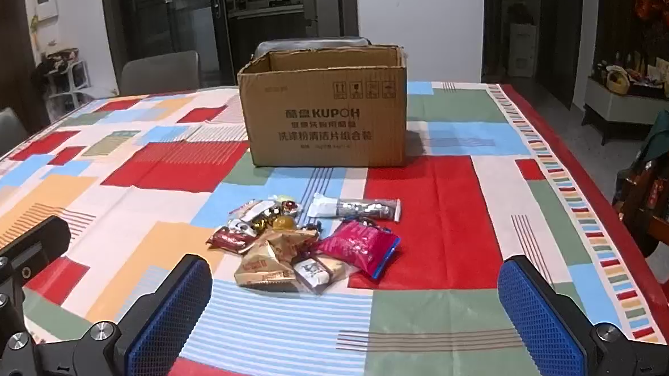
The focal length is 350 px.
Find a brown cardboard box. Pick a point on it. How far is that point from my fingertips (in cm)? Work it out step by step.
Where the fingertips would meet: at (357, 248), depth ≈ 12.9 cm
Brown cardboard box: at (320, 106), depth ≈ 47.1 cm
Ahead = object depth − fingertip depth = 47.1 − 12.9 = 34.2 cm
Right of the fingertips ≈ -4.8 cm
Down from the fingertips ≈ -9.9 cm
Total distance = √(ahead² + right² + down²) = √(34.2² + (-4.8)² + (-9.9)²) = 35.9 cm
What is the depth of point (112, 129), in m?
0.749
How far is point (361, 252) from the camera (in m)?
0.325
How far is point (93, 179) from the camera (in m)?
0.523
